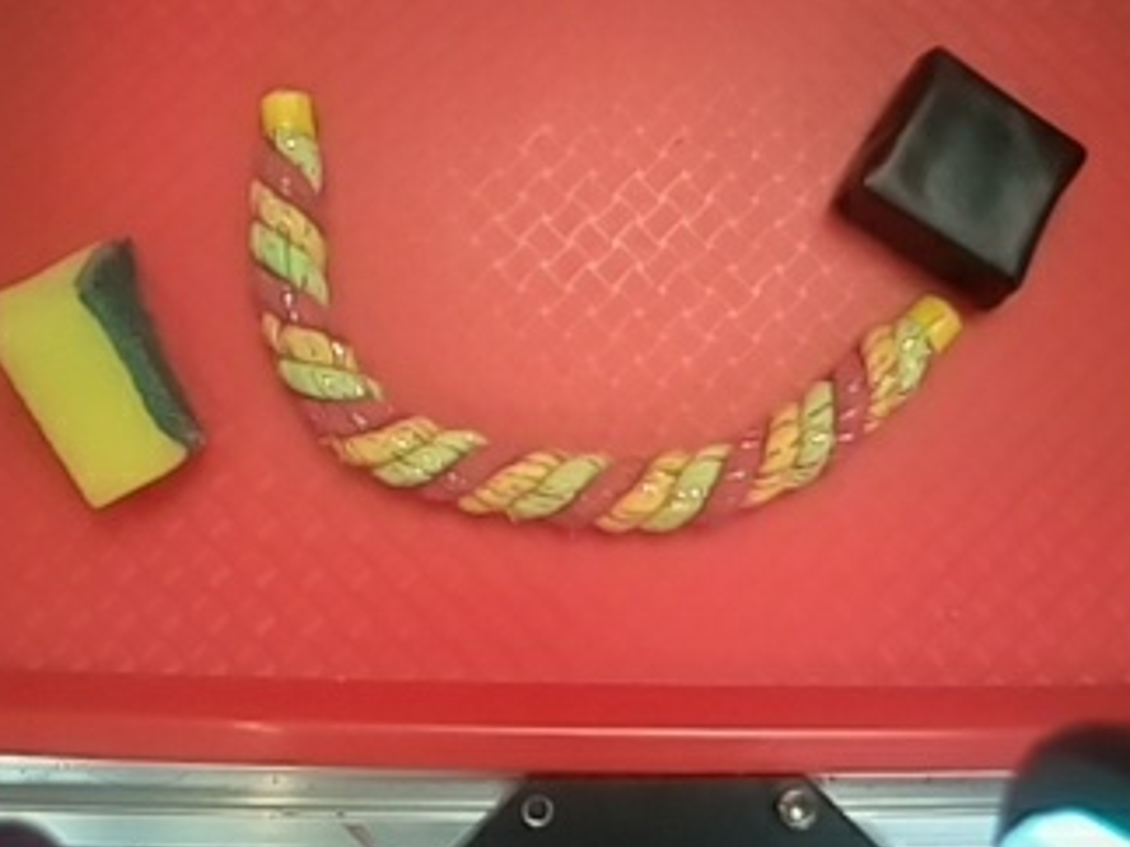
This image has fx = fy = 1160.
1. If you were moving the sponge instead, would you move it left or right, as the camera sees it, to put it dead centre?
right
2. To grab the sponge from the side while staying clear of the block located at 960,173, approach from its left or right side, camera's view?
left
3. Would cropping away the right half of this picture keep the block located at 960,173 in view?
no
